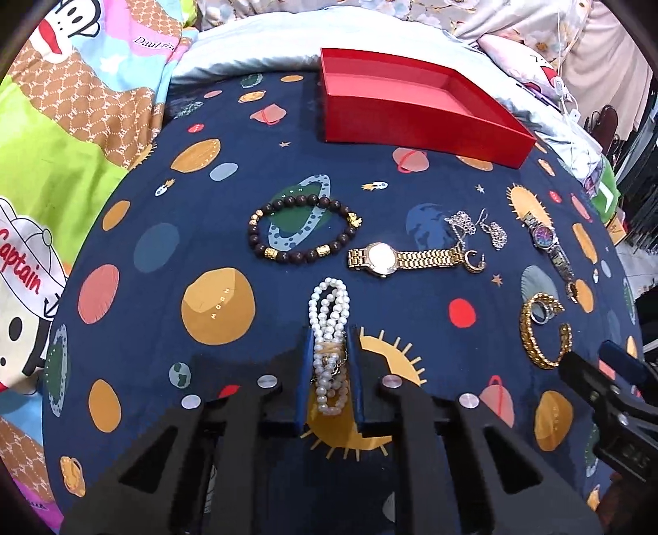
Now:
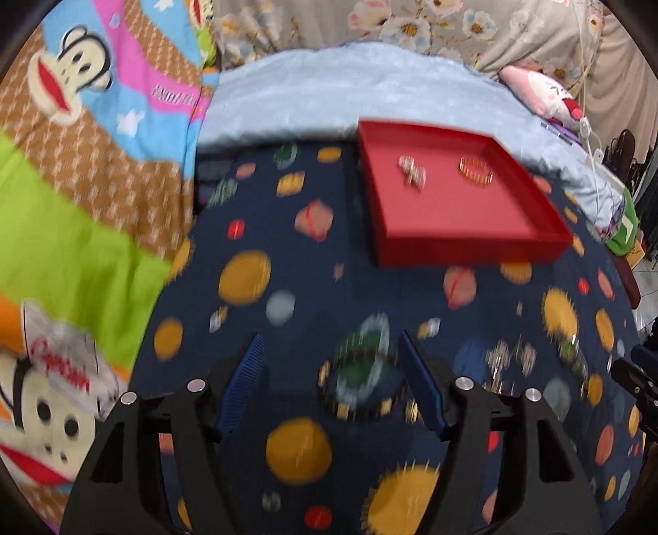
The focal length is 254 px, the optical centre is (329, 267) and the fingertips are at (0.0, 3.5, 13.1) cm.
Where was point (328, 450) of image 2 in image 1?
[251, 300]
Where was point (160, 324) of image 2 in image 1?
[111, 208]
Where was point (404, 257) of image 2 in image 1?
[349, 128]
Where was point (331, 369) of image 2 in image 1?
[263, 215]
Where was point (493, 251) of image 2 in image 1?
[448, 142]
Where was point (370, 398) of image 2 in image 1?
[305, 242]
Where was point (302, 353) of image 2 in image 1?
[237, 204]
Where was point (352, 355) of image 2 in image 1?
[288, 201]
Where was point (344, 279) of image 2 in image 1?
[289, 150]
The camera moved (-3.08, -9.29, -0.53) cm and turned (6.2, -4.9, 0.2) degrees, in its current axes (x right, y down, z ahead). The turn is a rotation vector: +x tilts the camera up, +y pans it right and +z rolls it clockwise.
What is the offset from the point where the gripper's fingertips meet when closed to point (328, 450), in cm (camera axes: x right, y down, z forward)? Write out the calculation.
Same point in image 1: (251, 300)
Lens distortion: too large to triangulate
Depth by eye ~ 14.3 cm
Right of the camera ~ -0.1 cm
Down from the camera ~ 12.7 cm
Offset = (right, down, depth) - fingertips = (-0.1, 12.7, 14.3) - (0.0, 3.5, 13.1) = (-0.1, 9.2, 1.2) cm
Is that point where the fingertips would close? no
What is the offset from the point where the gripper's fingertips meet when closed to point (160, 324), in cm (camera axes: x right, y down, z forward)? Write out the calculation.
Same point in image 1: (111, 208)
Lens distortion: too large to triangulate
Depth by eye ~ 19.8 cm
Right of the camera ~ -16.0 cm
Down from the camera ~ 5.4 cm
Offset = (right, down, depth) - fingertips = (-16.0, 5.4, 19.8) - (0.0, 3.5, 13.1) = (-16.0, 1.9, 6.7) cm
Is that point where the fingertips would close? no
